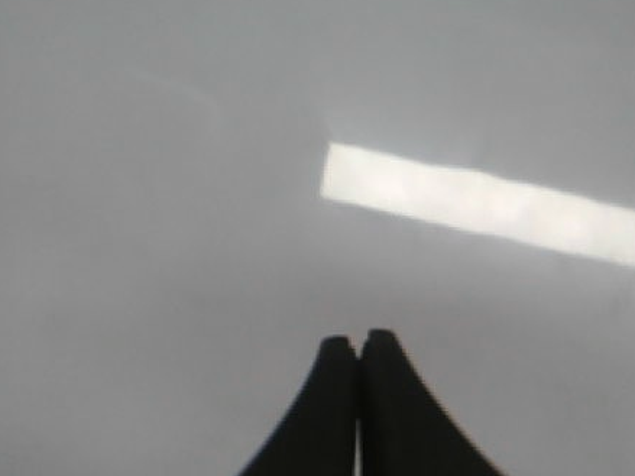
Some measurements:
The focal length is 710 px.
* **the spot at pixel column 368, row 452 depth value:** 4 inches
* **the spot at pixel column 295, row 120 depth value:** 9 inches
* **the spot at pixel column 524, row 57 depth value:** 9 inches
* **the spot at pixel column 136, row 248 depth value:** 9 inches
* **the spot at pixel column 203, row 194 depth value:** 9 inches
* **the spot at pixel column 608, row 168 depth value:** 9 inches
